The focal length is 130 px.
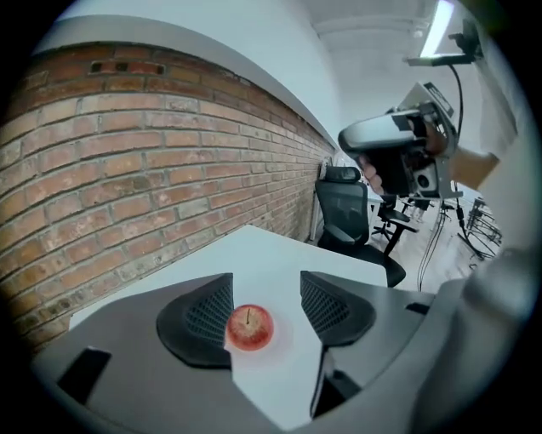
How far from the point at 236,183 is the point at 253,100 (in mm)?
414

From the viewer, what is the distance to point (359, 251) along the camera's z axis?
84.4 cm

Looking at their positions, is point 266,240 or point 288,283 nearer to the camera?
point 288,283

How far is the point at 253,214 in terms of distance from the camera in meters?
0.656

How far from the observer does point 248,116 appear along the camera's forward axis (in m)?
0.479

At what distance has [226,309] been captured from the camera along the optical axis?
8.2 cm

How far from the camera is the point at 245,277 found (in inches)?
12.99

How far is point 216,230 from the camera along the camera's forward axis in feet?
1.594

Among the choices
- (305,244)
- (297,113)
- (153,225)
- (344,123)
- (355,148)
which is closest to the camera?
(355,148)

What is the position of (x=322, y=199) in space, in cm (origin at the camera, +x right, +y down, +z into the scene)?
(41.1, -13.8, 96.7)

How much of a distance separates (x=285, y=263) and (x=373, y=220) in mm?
1438

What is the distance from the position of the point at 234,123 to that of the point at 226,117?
0.043m

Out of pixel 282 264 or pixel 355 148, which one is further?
pixel 282 264

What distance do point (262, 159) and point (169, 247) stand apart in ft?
1.853

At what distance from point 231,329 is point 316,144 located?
170.4 cm

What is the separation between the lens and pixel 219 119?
0.379 m

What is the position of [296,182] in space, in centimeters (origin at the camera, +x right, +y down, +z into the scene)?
(21.5, -29.0, 104.0)

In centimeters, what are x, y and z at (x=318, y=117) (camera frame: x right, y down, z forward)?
(39.8, -82.7, 85.9)

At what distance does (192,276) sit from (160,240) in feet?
0.488

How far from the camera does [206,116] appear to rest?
337 millimetres

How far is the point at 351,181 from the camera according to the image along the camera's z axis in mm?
1000

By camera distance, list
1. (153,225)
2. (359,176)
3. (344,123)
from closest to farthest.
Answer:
(153,225), (359,176), (344,123)

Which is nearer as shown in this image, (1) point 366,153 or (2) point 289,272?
(1) point 366,153
